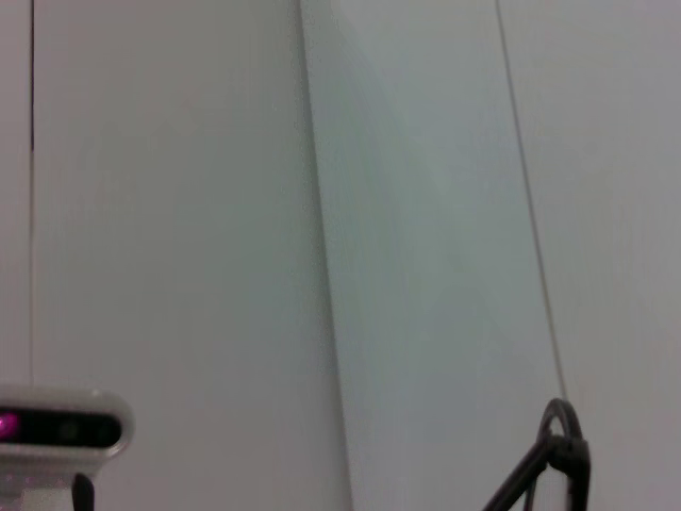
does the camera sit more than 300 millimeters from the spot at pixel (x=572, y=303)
yep
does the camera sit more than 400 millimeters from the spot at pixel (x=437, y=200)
yep
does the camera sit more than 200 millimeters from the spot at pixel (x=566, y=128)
yep
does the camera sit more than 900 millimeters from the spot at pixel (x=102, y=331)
nope
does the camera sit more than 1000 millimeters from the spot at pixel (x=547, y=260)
nope
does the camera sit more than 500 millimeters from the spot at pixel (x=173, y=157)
yep
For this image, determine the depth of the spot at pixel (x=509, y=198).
about 601 millimeters
